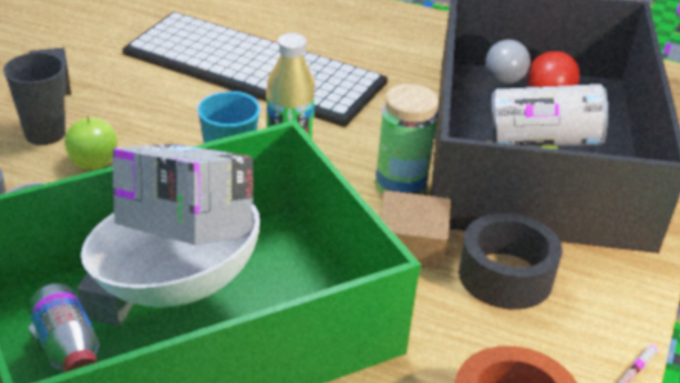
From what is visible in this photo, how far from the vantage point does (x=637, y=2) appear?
4.425 feet

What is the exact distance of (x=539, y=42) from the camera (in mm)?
1397

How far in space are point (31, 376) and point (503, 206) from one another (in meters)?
0.54

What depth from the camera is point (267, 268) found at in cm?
106.1

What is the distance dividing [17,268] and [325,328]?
343mm

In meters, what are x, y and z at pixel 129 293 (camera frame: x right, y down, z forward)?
(-0.192, 0.093, 0.883)

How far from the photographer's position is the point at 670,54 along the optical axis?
2756 mm

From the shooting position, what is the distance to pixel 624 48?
1.39 metres

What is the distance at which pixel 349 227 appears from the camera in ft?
3.31

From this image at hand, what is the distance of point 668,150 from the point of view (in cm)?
111.9

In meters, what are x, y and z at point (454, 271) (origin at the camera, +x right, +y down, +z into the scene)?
(0.125, 0.089, 1.079)

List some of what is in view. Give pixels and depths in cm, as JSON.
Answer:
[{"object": "can", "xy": [550, 115], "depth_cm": 110.1}, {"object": "ball", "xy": [507, 62], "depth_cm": 130.3}, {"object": "box", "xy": [183, 192], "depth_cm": 88.9}]

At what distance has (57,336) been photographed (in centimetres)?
87.0
